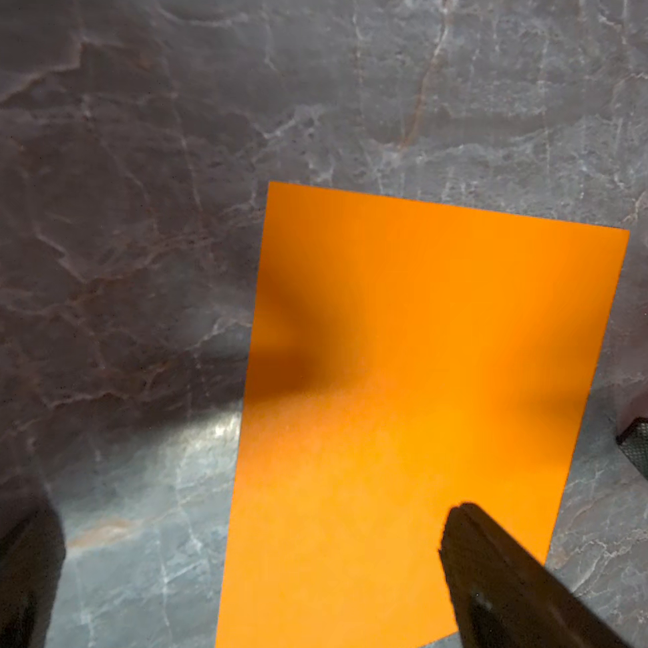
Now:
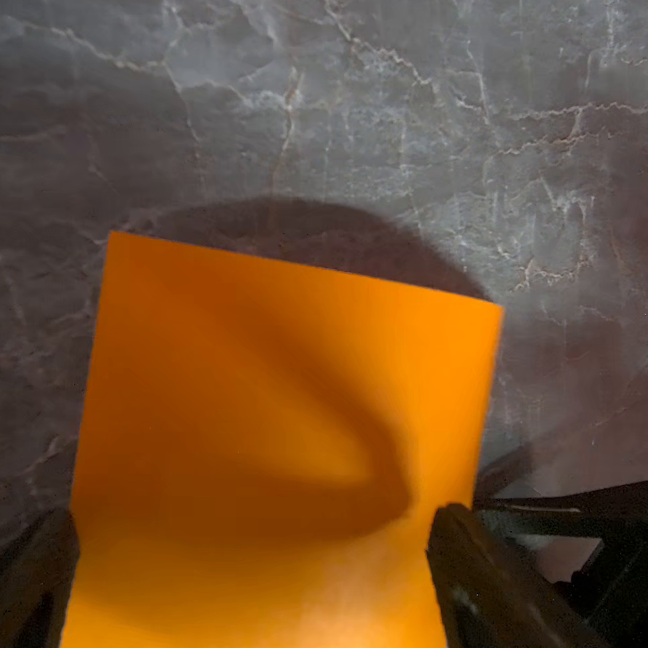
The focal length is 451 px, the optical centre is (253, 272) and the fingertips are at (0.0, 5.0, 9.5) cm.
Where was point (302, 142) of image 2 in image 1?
[453, 49]
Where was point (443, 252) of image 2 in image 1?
[565, 176]
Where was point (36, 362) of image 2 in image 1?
[208, 247]
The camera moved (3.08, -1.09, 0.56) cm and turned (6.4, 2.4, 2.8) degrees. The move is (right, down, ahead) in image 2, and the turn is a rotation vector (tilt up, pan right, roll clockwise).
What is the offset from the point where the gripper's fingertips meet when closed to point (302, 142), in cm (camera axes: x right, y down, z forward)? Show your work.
In image 1: (453, 49)
Lens distortion: small
Without the rotation = (453, 49) rotated by (-6.4, -2.4, -2.8) degrees = (413, 103)
Disparity in x = 413 − 302 = 111 px
Pixels from centre = 413 − 253 = 160 px
Depth = (focal length × move right − pixels from centre × move ahead) / disparity = (451 × 3.08 − 160 × 0.56) / 111 = (1389.08 − 89.6) / 111 = 1299.48 / 111 = 11.7 cm
Right of the camera ≈ 1.3 cm
Down from the camera ≈ -3.2 cm
From the fingertips = (right, down, depth) − fingertips = (1.3, -3.2, 11.7) − (0.0, 5.0, 9.5) = (1.3, -8.2, 2.2) cm
Between the fingers? no
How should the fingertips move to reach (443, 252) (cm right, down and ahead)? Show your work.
In image 1: (565, 176)
Lens distortion: small
Without the rotation = (565, 176) rotated by (-6.4, -2.4, -2.8) degrees = (529, 216)
Disparity in x = 529 − 443 = 86 px
Pixels from centre = 529 − 253 = 276 px
Depth = (focal length × move right − pixels from centre × move ahead) / disparity = (451 × 3.08 − 276 × 0.56) / 86 = (1389.08 − 154.56) / 86 = 1234.52 / 86 = 14.4 cm
Right of the camera = (x − centre x) × depth / focal length = (443 − 253) × 14.4 / 451 = 6.1 cm
Down from the camera = (y − centre y) × depth / focal length = (252 − 272) × 14.4 / 451 = -0.6 cm
From the fingertips = (right, down, depth) − fingertips = (6.1, -0.6, 14.4) − (0.0, 5.0, 9.5) = (6.1, -5.6, 4.9) cm
Between the fingers? no
